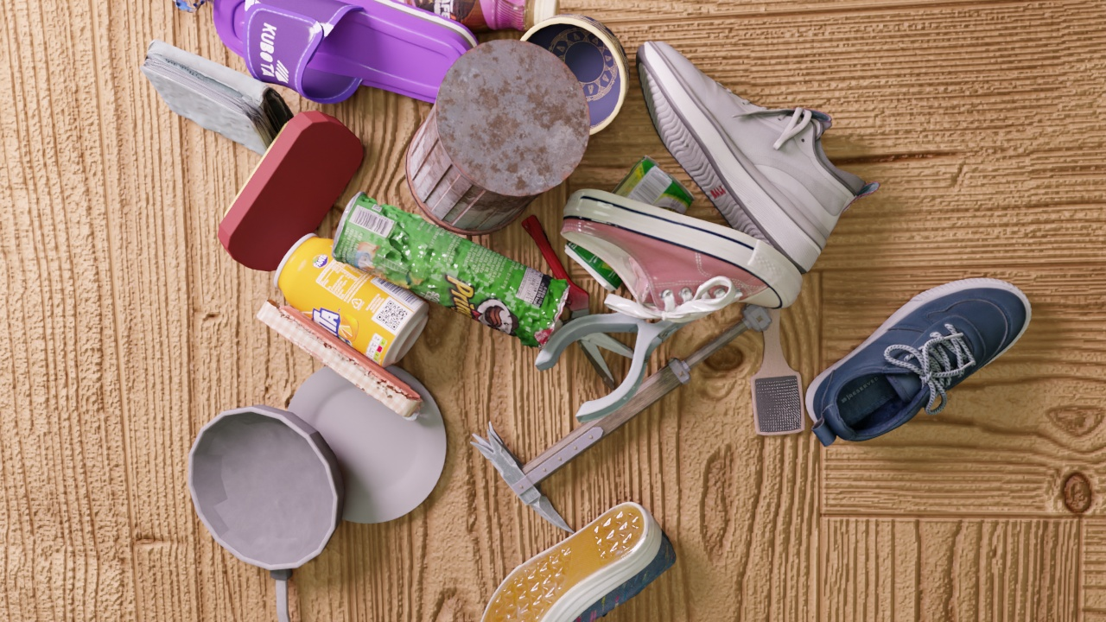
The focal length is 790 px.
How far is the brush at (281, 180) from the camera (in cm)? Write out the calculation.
Edges: (338, 120), (243, 264)
Actual span across the line of sight ≈ 17.4 cm
Span in pixels = √((338 − 243)² + (264 − 120)²) = 173 px
Distance from the camera = focal length × actual span ÷ span in pixels = 790 × 17.4 ÷ 173 = 79.5 cm
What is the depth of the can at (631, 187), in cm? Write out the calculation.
Edges: (671, 175), (586, 271)
Actual span across the line of sight ≈ 12.4 cm
Span in pixels = √((671 − 586)² + (271 − 175)²) = 128 px
Distance from the camera = focal length × actual span ÷ span in pixels = 790 × 12.4 ÷ 128 = 76.5 cm
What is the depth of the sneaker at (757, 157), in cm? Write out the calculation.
Edges: (636, 51), (839, 218)
Actual span across the line of sight ≈ 24.7 cm
Span in pixels = √((839 − 636)² + (218 − 51)²) = 263 px
Distance from the camera = focal length × actual span ÷ span in pixels = 790 × 24.7 ÷ 263 = 74.2 cm
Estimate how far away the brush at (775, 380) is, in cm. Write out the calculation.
Edges: (771, 309), (780, 435)
Actual span across the line of sight ≈ 12.6 cm
Span in pixels = √((780 − 771)² + (435 − 309)²) = 126 px
Distance from the camera = focal length × actual span ÷ span in pixels = 790 × 12.6 ÷ 126 = 79.0 cm
